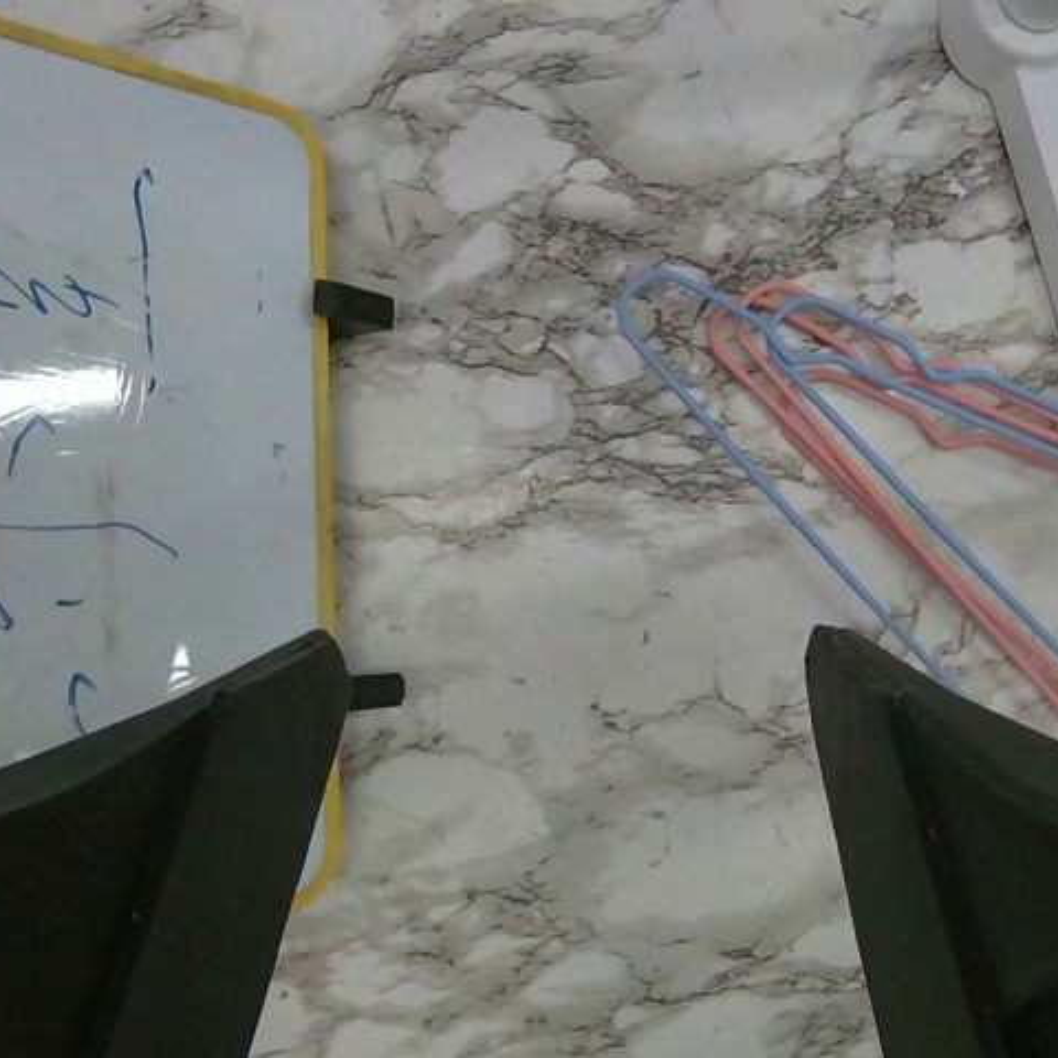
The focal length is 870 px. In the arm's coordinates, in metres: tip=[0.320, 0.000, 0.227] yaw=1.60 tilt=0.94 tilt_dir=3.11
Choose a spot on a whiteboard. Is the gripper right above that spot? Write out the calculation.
Whiteboard: pixel (115, 530)
Going straight down, the gripper lands at: (550, 618)
Offset right in the image: about -0.145 m
Offset up in the image: about 0.032 m
Image right, in the arm's axes = (cos(yaw), sin(yaw)) = (cos(1.60), sin(1.60)) = (-0.029, 1.000)
Image up, in the arm's axes = (-sin(yaw), cos(yaw)) = (-1.000, -0.029)
Move = offset right * image right + offset up * image up = -0.145 * (-0.029, 1.000) + 0.032 * (-1.000, -0.029) = (-0.028, -0.146) m
New position = tip + move = (0.320, 0.000) + (-0.028, -0.146) = (0.292, -0.146) m
Length of the move = sqrt((-0.028)^2 + (-0.146)^2) = 0.149 m
Lined up (within 0.02 m)? 0.149 >= 0.02, so no
